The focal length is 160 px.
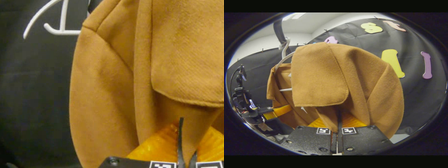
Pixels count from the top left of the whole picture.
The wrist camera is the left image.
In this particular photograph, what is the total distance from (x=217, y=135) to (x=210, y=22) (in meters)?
0.09

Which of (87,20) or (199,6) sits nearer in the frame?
(199,6)

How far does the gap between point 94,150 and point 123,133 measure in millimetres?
42

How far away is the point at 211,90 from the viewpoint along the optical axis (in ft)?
0.20

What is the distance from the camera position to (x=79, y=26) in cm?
86.3

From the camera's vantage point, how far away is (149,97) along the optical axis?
10.0 centimetres

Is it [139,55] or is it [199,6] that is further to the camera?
[139,55]

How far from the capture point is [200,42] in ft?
0.20

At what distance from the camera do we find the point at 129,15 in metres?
0.10

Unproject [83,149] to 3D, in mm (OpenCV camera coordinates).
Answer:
(-39, 76, 153)

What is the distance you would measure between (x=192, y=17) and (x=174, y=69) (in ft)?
0.10

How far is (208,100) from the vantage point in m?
0.06

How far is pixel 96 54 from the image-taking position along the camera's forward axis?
0.389 ft

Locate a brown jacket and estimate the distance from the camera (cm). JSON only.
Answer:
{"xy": [189, 32], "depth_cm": 6.4}

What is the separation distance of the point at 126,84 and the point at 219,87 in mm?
74

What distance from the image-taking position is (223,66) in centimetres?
5.7

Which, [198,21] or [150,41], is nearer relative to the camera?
[198,21]

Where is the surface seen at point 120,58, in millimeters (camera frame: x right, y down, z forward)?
(6, -21, 119)
